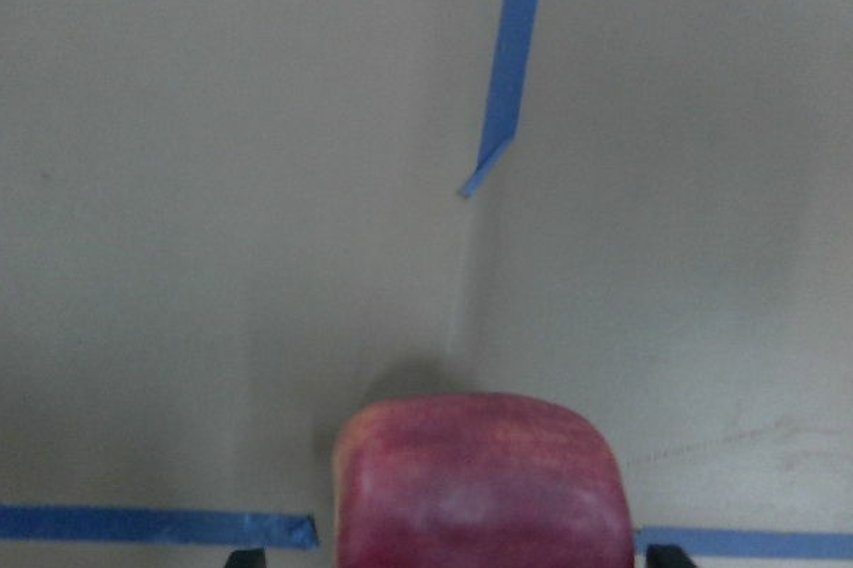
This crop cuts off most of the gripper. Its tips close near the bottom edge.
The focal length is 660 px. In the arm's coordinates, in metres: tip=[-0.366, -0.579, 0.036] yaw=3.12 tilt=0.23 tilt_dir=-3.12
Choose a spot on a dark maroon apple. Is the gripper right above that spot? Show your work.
Dark maroon apple: at (487, 550)
Where the gripper would land: (451, 565)
Offset right in the image ≈ 0.003 m
Offset up in the image ≈ 0.011 m
Image right, in the arm's axes = (cos(yaw), sin(yaw)) = (cos(3.12), sin(3.12)) = (-1.000, 0.022)
Image up, in the arm's axes = (-sin(yaw), cos(yaw)) = (-0.022, -1.000)
Move = offset right * image right + offset up * image up = 0.003 * (-1.000, 0.022) + 0.011 * (-0.022, -1.000) = (-0.003, -0.011) m
Target = tip + move = (-0.366, -0.579) + (-0.003, -0.011) = (-0.369, -0.590) m
Distance to move = sqrt((-0.003)^2 + (-0.011)^2) = 0.011 m
Lined up (within 0.02 m)? 0.011 < 0.02, so yes
